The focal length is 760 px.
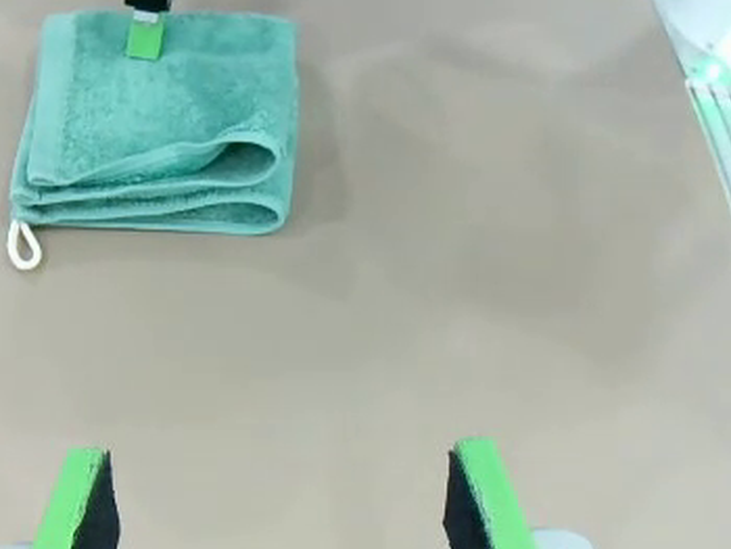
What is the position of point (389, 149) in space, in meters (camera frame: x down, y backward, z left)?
(-0.082, -0.491, -0.016)

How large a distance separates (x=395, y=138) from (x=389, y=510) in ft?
0.808

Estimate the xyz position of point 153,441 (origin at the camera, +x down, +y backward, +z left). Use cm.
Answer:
(8.4, -36.1, 10.5)

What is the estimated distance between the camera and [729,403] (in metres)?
0.428

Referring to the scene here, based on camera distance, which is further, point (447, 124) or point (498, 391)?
point (447, 124)

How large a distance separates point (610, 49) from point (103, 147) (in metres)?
0.414

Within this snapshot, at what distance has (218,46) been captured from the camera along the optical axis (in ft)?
1.597

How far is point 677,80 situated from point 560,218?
0.215 m

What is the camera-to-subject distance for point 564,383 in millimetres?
417

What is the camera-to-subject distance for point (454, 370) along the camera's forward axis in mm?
411

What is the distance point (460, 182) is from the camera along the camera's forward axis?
0.485m

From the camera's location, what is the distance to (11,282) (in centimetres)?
39.4

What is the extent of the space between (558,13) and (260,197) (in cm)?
34.0

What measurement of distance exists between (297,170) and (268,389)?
0.150 m

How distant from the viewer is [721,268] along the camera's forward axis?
48.4 cm

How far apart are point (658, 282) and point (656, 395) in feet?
0.266

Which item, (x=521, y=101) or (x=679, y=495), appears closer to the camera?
(x=679, y=495)

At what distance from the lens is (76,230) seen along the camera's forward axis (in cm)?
42.1

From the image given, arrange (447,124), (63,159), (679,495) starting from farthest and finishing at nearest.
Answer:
(447,124) > (63,159) > (679,495)

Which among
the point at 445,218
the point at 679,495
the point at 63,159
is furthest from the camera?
the point at 445,218

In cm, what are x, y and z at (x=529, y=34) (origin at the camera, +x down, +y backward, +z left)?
(-19.3, -58.6, -13.6)

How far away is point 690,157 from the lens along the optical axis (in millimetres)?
538

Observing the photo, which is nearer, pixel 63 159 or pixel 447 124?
pixel 63 159
